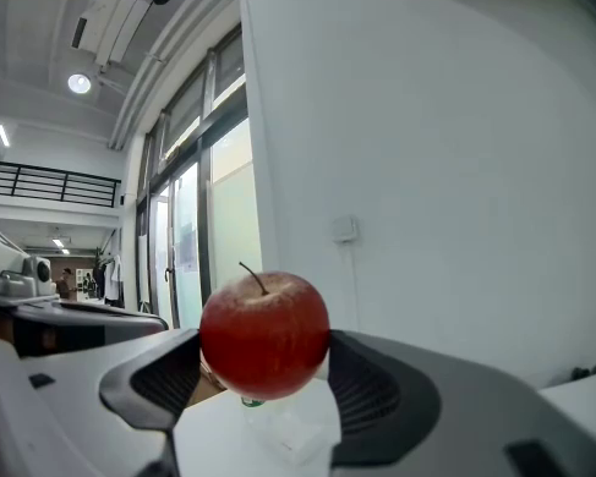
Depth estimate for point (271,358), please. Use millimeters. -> 67
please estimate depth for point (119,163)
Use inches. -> 134.1
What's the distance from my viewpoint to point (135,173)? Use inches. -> 115.2
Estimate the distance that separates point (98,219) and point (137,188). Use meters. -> 1.441
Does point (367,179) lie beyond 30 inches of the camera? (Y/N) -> N
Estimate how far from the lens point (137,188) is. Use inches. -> 116.5
